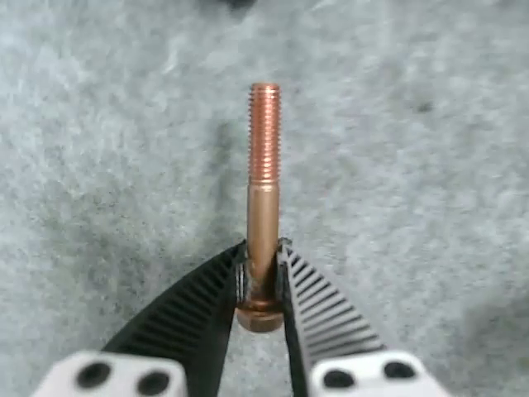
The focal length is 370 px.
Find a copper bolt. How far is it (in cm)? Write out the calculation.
Pixel: (263, 190)
Edge pixels: (259, 83), (259, 332)
Apparent size = 332 - 83 = 249 px
Physical size: about 8.1 cm
Distance from the camera = focal length * physical size / apparent size = 370 * 8.1 / 249 = 12.0 cm
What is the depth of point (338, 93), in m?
0.140
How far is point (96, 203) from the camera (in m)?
0.172
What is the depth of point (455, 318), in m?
0.174
